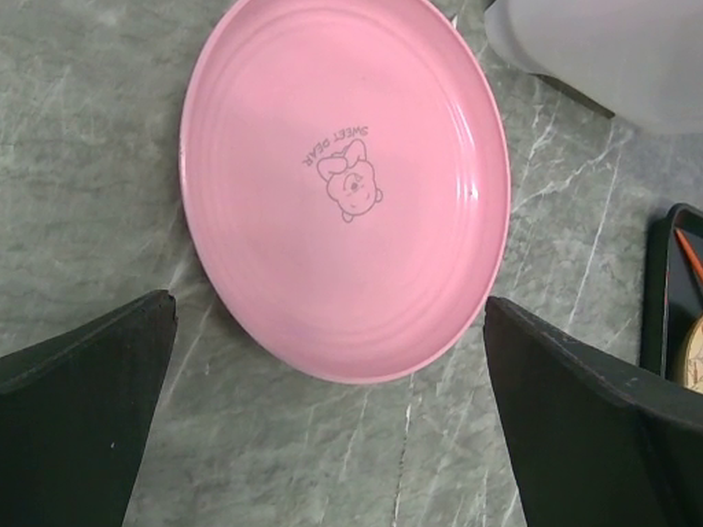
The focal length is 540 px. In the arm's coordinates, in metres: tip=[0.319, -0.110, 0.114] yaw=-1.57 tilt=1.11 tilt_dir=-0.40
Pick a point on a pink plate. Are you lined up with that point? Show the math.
Pink plate: pixel (346, 170)
Where the gripper would land if lowered straight down: (188, 298)
Gap right in the image ≈ 0.078 m
Gap up in the image ≈ 0.067 m
Image right, in the arm's axes = (cos(yaw), sin(yaw)) = (cos(-1.57), sin(-1.57)) = (0.001, -1.000)
Image up, in the arm's axes = (-sin(yaw), cos(yaw)) = (1.000, 0.001)
Move = gap right × image right + gap up × image up = 0.078 × (0.001, -1.000) + 0.067 × (1.000, 0.001) = (0.067, -0.078) m
Goal = tip + move = (0.319, -0.110) + (0.067, -0.078) = (0.386, -0.188) m
Length of the move = √(0.067² + (-0.078)²) = 0.103 m
Lined up (within 0.02 m)? 0.103 ≥ 0.02, so no
